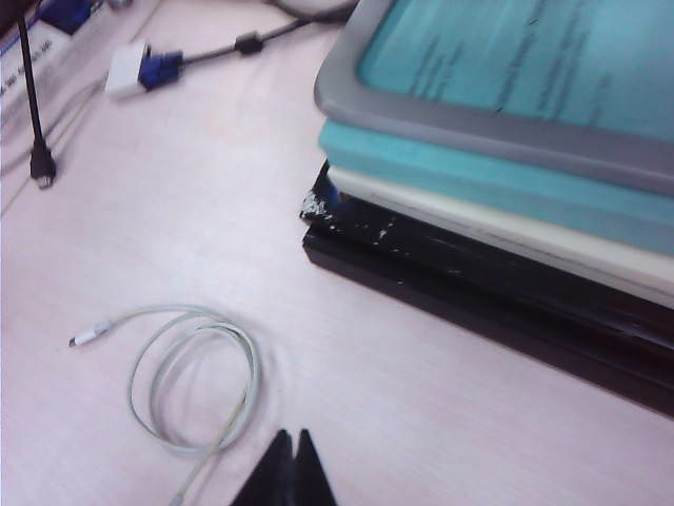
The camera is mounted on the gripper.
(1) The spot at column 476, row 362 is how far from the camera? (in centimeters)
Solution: 27.3 centimeters
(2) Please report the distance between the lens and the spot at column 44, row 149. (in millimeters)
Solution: 453 millimeters
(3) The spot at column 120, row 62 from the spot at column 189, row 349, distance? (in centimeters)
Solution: 31.4 centimeters
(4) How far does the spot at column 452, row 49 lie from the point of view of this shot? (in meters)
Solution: 0.248 meters
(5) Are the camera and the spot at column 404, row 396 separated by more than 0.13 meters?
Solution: Yes
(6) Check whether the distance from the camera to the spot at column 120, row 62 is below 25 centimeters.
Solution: No
